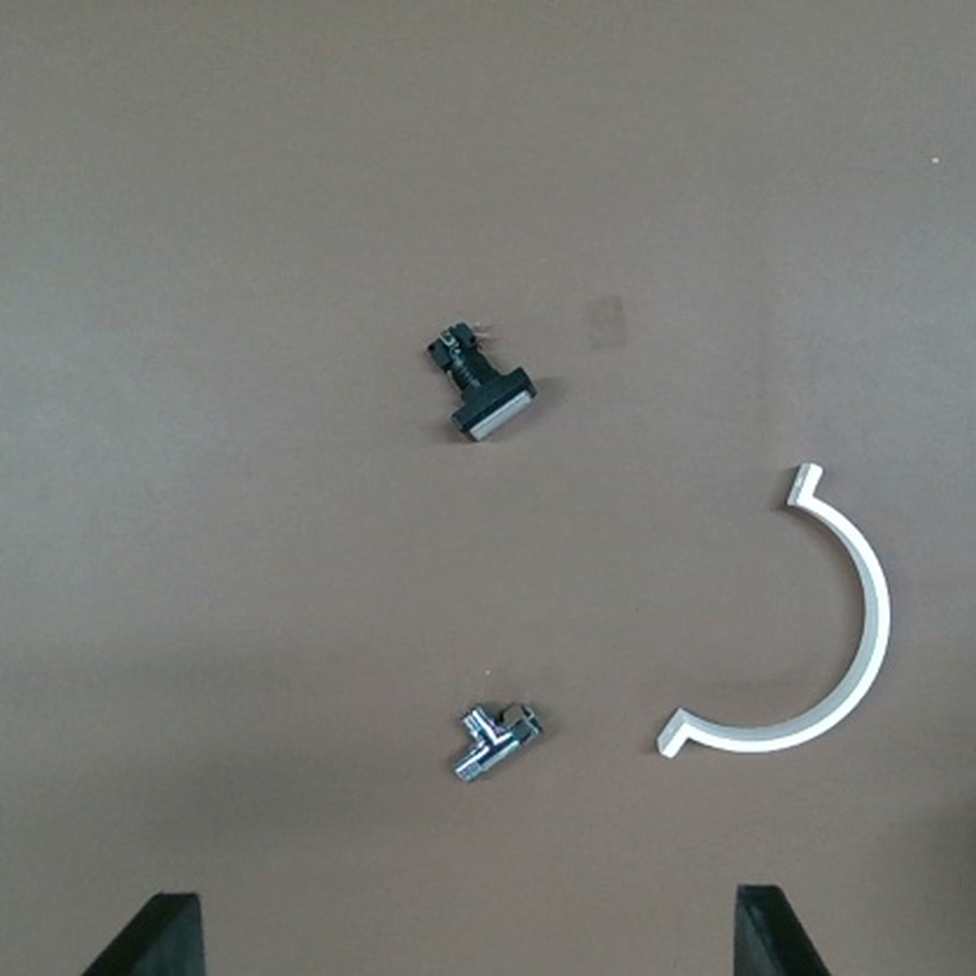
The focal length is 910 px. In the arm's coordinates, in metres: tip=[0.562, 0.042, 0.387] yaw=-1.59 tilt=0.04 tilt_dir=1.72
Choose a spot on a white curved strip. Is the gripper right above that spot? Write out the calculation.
White curved strip: at (688, 727)
Where the gripper would land: (542, 609)
Gap right in the picture ≈ 0.086 m
Gap up in the picture ≈ -0.071 m
Picture right, in the arm's axes = (cos(yaw), sin(yaw)) = (cos(-1.59), sin(-1.59)) = (-0.019, -1.000)
Picture up, in the arm's axes = (-sin(yaw), cos(yaw)) = (1.000, -0.019)
Move = gap right × picture right + gap up × picture up = 0.086 × (-0.019, -1.000) + (-0.071) × (1.000, -0.019) = (-0.073, -0.085) m
Target = tip + move = (0.562, 0.042) + (-0.073, -0.085) = (0.489, -0.043) m
Length of the move = √((-0.073)² + (-0.085)²) = 0.112 m
Lined up (within 0.02 m)? 0.112 ≥ 0.02, so no
